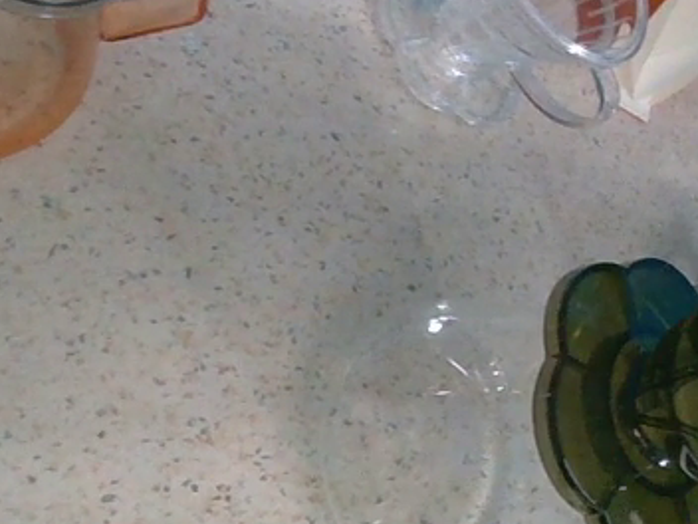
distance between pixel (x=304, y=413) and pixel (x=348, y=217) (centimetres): 9
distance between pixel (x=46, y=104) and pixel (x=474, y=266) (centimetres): 20
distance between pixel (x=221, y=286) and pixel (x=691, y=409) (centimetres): 17
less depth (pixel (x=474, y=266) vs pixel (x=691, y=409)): pixel (x=691, y=409)
